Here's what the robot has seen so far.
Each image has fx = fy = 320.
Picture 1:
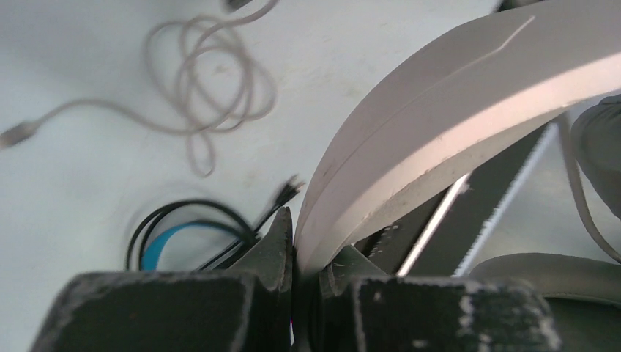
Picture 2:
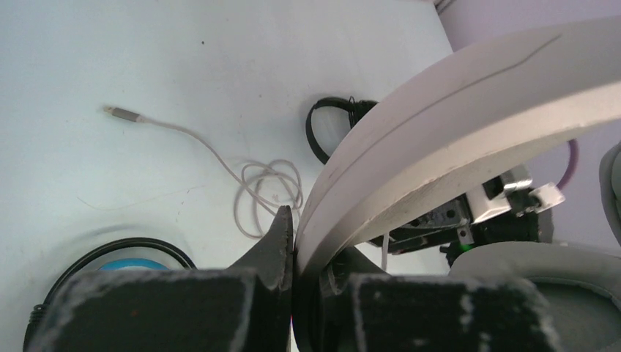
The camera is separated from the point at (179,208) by 46.4 cm.
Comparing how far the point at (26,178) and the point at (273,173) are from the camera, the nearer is the point at (26,178).
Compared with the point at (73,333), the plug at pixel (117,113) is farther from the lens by 42.8 cm.
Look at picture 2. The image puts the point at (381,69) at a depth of 71.7 cm.
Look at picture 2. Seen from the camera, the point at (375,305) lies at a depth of 3.5 cm.
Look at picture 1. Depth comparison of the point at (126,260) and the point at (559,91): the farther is the point at (126,260).
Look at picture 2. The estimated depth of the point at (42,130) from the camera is 41.9 cm.
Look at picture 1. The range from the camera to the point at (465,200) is 42.7 cm.
